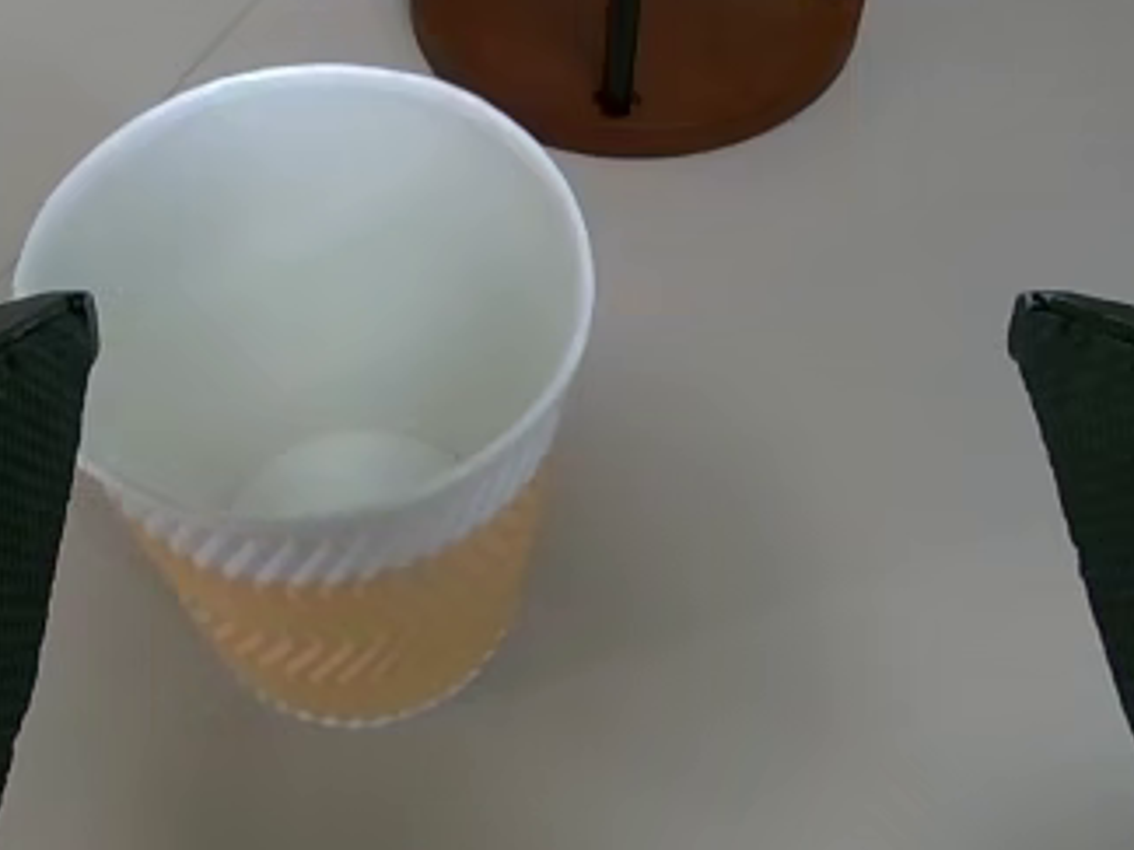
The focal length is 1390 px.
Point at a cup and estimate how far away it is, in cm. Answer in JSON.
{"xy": [316, 407], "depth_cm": 24.1}
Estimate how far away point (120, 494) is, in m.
0.162
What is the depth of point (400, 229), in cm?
20.7
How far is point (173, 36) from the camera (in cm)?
33.4
